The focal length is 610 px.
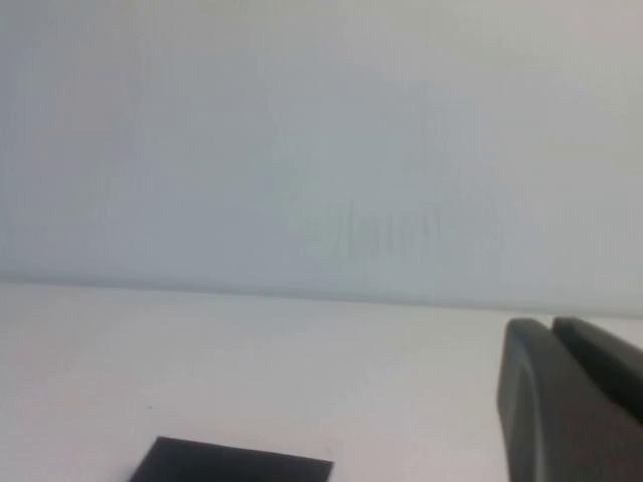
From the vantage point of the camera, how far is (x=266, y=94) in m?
0.764

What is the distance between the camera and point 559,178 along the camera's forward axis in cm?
74.1

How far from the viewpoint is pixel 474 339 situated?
77.5cm

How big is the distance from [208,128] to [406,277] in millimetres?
334

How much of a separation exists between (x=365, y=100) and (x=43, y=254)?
1.799 feet

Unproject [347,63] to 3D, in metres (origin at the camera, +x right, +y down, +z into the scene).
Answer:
(0.033, -0.227, 0.728)

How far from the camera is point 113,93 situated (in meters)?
0.800

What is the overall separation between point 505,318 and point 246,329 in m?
0.349

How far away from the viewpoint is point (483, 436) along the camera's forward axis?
61.8cm

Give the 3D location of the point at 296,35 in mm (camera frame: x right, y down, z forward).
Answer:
(-27, -259, 725)

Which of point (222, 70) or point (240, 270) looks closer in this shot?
point (222, 70)

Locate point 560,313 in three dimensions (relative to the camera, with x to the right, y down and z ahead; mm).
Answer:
(323, 80, 824)

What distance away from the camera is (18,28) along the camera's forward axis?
782 mm

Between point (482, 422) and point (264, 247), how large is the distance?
38.6cm

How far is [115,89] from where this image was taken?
797mm

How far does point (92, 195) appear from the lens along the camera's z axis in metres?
0.874

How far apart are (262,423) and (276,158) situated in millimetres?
340

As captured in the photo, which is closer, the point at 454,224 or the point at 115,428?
the point at 115,428

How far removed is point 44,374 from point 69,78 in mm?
378

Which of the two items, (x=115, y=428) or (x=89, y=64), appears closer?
(x=115, y=428)

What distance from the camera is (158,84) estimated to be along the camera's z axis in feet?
2.571
